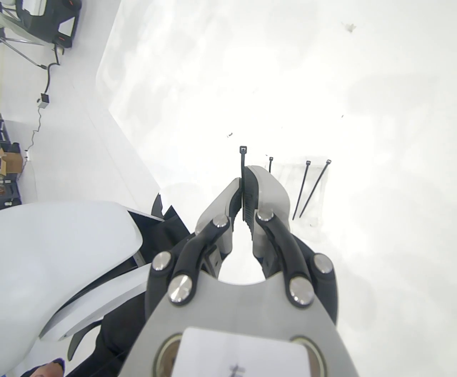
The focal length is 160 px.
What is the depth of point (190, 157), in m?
0.320
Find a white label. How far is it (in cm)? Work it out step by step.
Location: (207, 352)
Edge pixels: (178, 352), (306, 352)
Apparent size = 306 - 178 = 128 px
Actual size: about 3.5 cm
Depth = focal length * actual size / apparent size = 160 * 3.5 / 128 = 4.4 cm
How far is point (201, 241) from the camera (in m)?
0.075
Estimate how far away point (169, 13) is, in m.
0.322
